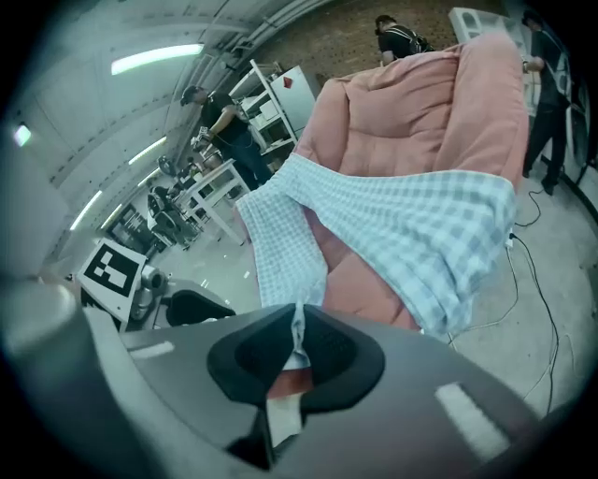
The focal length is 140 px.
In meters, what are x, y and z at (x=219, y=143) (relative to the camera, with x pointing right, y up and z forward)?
(-0.898, 0.967, 1.234)

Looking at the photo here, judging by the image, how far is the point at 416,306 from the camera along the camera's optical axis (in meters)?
0.087

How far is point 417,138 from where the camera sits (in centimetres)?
23.6

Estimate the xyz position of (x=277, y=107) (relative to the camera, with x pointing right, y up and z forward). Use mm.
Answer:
(-390, 1912, 1694)

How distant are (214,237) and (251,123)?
2.106 meters

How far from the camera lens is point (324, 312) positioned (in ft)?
0.301

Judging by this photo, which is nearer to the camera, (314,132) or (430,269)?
(430,269)

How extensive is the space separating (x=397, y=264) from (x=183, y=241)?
3.654 meters

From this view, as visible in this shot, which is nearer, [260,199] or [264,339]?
[264,339]

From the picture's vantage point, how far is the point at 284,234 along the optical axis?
50.1cm

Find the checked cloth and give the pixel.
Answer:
(296, 341)

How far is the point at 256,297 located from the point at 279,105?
2490 mm

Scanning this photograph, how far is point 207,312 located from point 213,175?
1.428m

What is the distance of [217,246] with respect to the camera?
1.842 meters

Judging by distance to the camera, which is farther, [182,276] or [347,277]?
[182,276]

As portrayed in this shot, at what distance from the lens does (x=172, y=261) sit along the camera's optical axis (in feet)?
8.019

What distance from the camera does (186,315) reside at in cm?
15.3

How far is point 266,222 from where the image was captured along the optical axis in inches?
19.89
